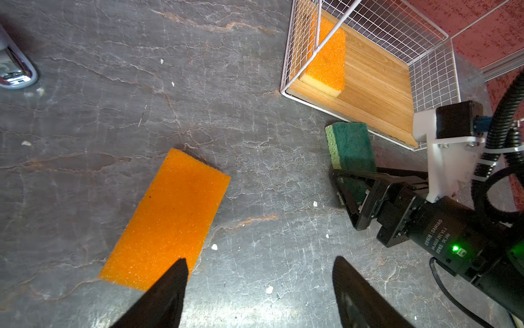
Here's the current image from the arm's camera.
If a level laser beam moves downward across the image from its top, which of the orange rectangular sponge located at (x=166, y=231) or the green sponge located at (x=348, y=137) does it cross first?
the green sponge

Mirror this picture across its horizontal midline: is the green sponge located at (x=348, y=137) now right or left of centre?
right

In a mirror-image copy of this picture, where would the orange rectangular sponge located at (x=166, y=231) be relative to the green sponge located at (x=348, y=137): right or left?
right

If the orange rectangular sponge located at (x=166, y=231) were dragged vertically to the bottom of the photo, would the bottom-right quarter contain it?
no

